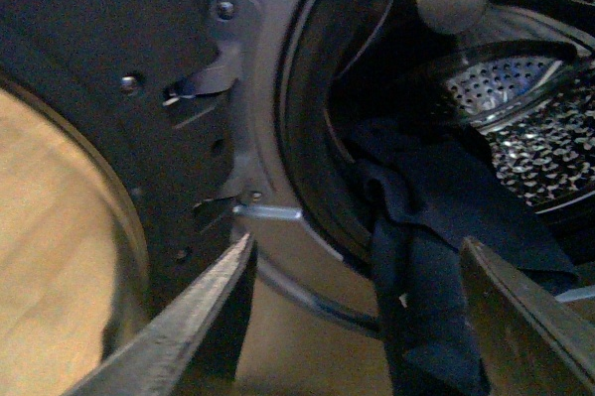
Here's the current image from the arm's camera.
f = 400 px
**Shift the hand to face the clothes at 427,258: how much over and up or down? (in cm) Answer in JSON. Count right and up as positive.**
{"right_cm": 8.9, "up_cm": -17.6}

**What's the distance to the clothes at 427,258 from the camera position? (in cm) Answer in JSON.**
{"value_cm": 35.5}

